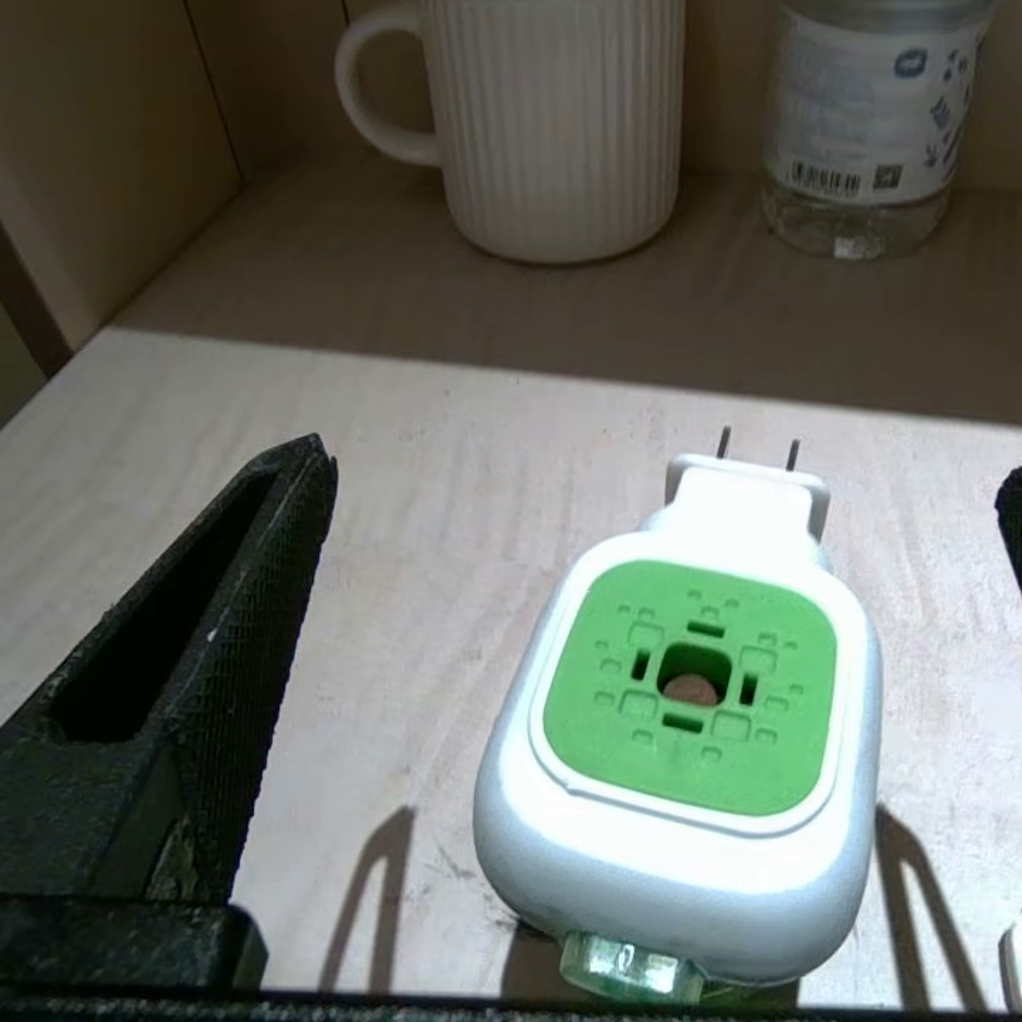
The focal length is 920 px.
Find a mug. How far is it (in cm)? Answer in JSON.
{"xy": [554, 73], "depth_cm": 29.0}
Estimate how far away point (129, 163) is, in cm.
33.0
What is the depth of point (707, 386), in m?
0.293
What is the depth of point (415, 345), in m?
0.315
